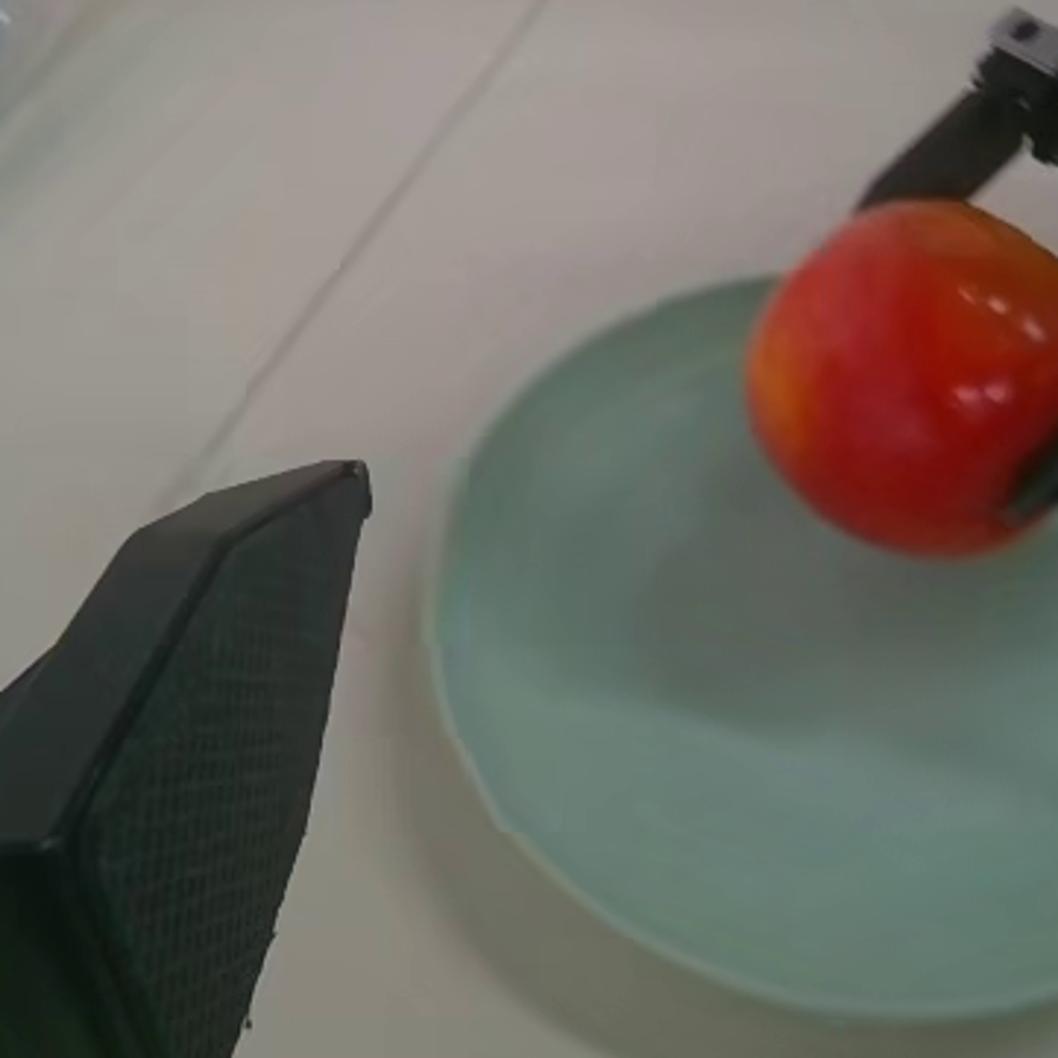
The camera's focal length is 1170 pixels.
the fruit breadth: 0.059 meters.
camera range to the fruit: 0.211 meters.
